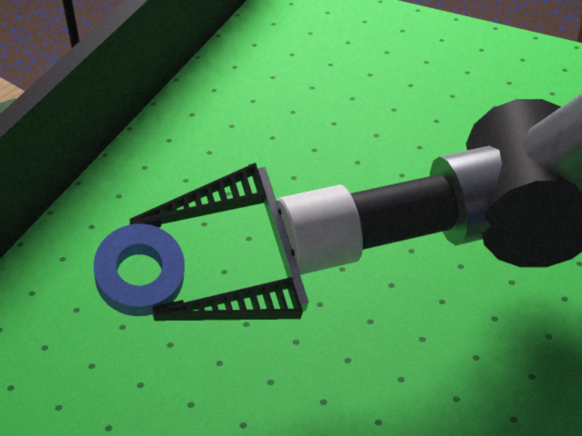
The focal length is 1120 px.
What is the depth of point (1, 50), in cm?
266.0
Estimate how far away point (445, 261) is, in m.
0.953
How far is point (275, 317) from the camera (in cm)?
78.8
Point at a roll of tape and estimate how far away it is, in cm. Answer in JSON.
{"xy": [135, 244], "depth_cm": 78.8}
